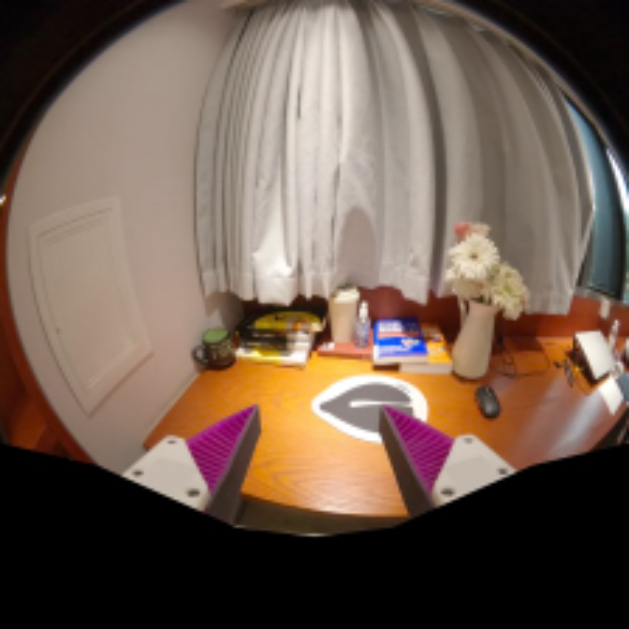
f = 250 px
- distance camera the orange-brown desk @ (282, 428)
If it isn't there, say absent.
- roughly 18.8 inches
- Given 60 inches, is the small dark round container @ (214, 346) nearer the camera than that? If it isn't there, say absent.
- yes
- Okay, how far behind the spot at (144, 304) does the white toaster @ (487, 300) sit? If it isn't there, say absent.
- absent
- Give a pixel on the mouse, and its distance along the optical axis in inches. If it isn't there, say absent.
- (490, 400), 17.4 inches
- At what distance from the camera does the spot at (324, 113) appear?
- roughly 16.8 inches
